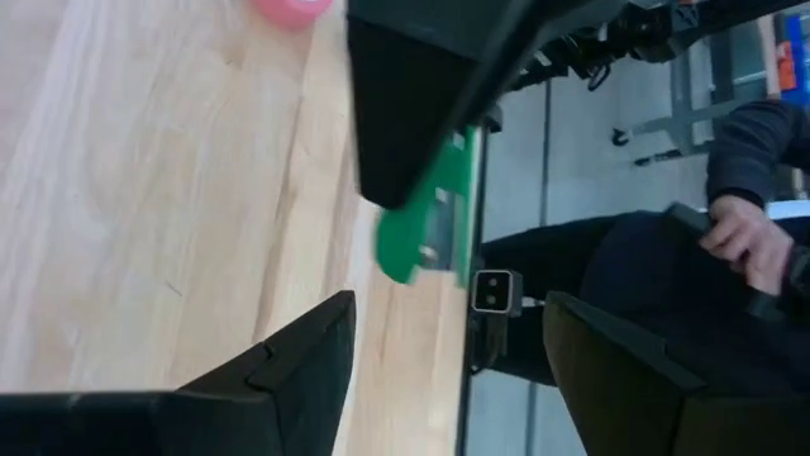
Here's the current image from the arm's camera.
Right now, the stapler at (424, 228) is 1.0 inches from the gripper tips.
